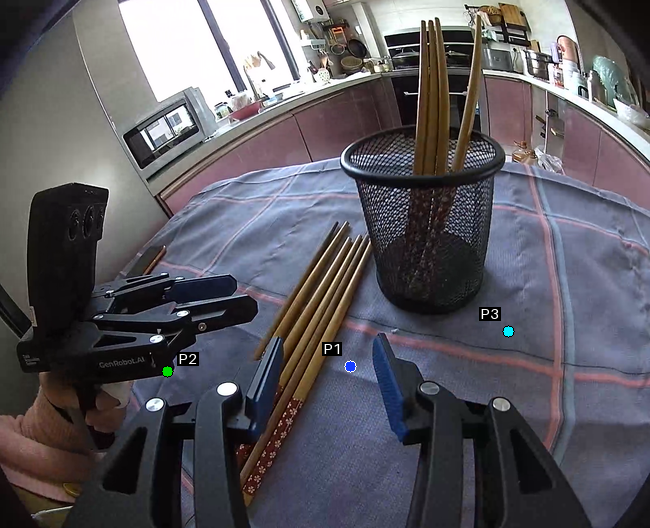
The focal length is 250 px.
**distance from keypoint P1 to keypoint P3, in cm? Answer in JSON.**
{"estimate_cm": 10.2}

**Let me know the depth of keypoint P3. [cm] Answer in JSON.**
{"estimate_cm": 12.0}

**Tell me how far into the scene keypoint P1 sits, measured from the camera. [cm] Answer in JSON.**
{"estimate_cm": 14.4}

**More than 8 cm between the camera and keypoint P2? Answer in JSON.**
{"estimate": true}

